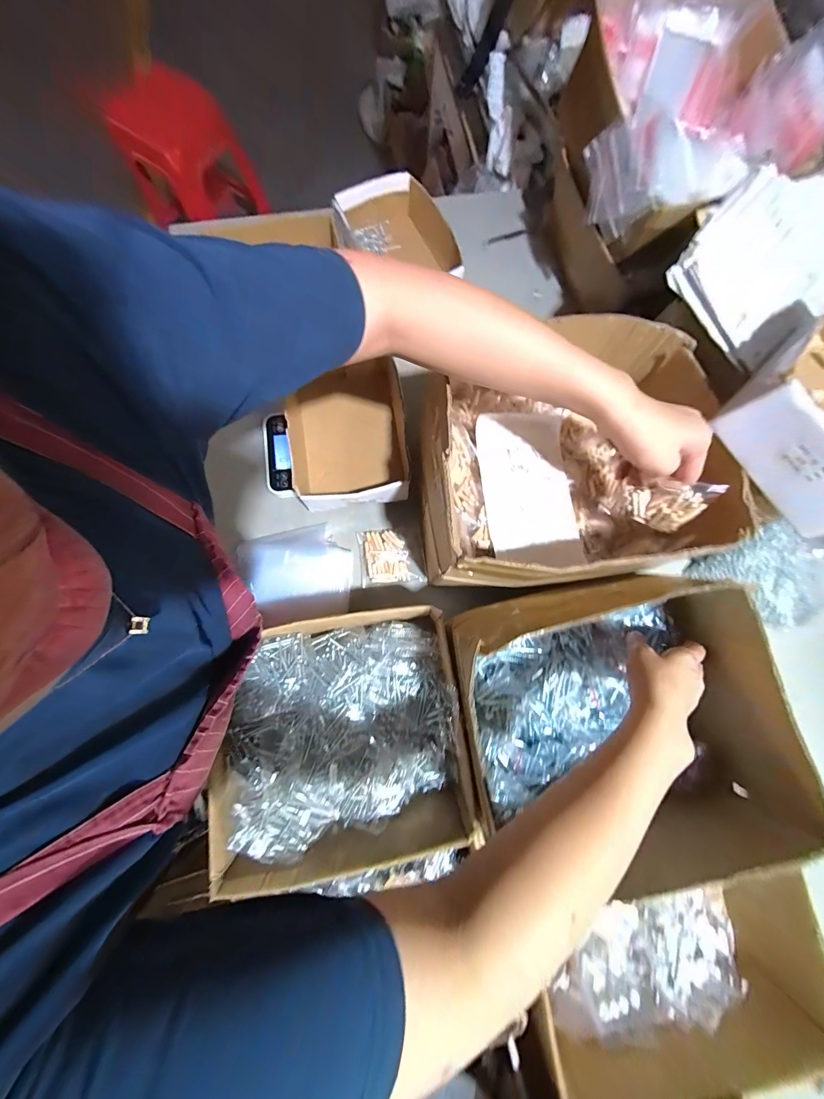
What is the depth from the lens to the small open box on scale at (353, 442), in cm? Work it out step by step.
Edges: (345, 366), (362, 501)
Physical size across the line of sight: about 20.8 cm
Size in pixels = sqrt((362 - 345)^2 + (501 - 366)^2) = 136 px
Focal length: about 350 px
Depth = focal length * physical size / size in pixels = 350 * 20.8 / 136 = 53.5 cm
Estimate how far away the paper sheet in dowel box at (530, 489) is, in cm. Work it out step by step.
Edges: (515, 412), (540, 566)
Physical size across the line of sight: about 21.1 cm
Size in pixels = sqrt((540 - 515)^2 + (566 - 412)^2) = 156 px
Depth = focal length * physical size / size in pixels = 350 * 21.1 / 156 = 47.3 cm
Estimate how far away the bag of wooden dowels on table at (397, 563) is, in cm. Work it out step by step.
Edges: (362, 579), (427, 579)
Physical size across the line of sight: about 10.5 cm
Size in pixels = 427 - 362 = 65 px
Depth = focal length * physical size / size in pixels = 350 * 10.5 / 65 = 56.5 cm
